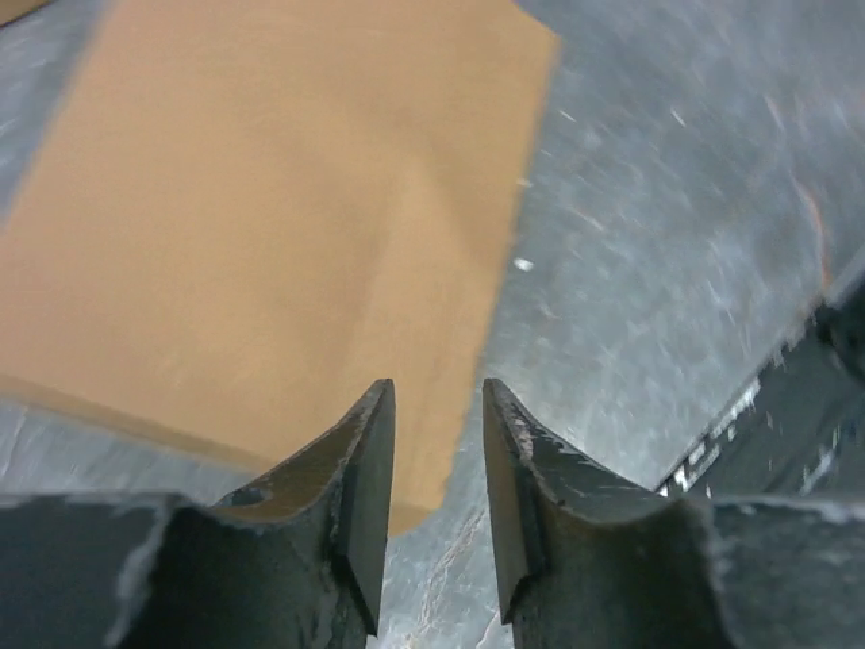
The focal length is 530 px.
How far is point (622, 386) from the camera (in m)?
0.32
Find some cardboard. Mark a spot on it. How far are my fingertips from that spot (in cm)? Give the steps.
Where the fingertips would meet: pixel (432, 392), depth: about 14.9 cm
Cardboard: pixel (262, 212), depth: about 23.7 cm
Forward = object depth - fingertip depth = 23.7 - 14.9 = 8.8 cm
Right of the fingertips: about -7.8 cm
Down from the fingertips: about -6.9 cm
Straight-line distance = sqrt(forward^2 + right^2 + down^2) = sqrt(8.8^2 + (-7.8)^2 + (-6.9)^2) = 13.6 cm
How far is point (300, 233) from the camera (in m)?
0.24
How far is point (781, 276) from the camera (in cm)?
34.2
